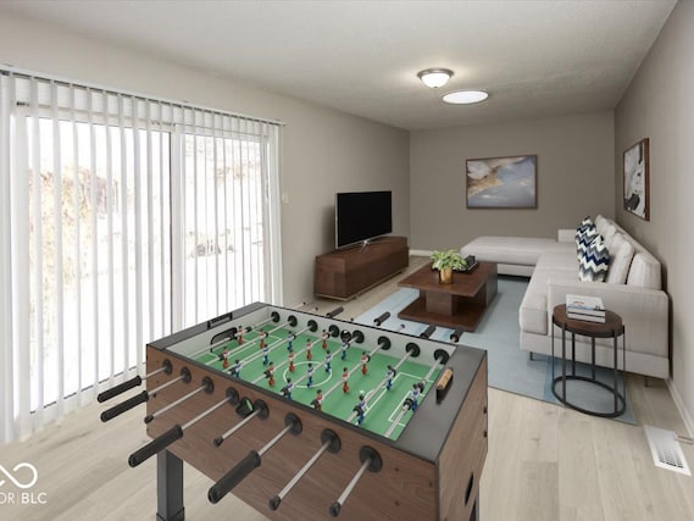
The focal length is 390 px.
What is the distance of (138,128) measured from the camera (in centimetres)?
273

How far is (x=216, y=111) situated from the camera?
3303mm

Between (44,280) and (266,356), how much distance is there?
5.56 ft

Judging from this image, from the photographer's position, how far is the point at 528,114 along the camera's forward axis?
565cm

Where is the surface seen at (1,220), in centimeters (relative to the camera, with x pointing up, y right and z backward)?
(22, -187, -209)

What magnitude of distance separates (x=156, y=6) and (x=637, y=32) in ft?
10.3

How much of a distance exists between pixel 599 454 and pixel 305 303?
10.3 ft

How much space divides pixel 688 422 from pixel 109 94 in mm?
3915

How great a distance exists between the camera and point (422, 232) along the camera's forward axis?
7.35 meters

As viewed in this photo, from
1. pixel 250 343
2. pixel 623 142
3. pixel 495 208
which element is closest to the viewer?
pixel 250 343

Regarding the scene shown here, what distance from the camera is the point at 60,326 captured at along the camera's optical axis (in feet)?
7.69

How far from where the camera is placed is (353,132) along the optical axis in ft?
17.7

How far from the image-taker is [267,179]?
12.8 feet

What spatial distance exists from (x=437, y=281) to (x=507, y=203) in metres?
3.31

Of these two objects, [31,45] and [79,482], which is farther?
[31,45]

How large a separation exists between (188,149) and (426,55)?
2021 millimetres

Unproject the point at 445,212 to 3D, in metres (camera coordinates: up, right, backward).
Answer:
(0.85, 1.77, -7.08)

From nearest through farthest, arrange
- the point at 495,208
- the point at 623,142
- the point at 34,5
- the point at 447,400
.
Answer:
the point at 447,400, the point at 34,5, the point at 623,142, the point at 495,208

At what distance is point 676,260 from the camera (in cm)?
238

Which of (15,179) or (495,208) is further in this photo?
(495,208)

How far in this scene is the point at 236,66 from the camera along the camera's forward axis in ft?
10.4

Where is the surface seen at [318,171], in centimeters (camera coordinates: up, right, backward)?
(106, -34, -468)
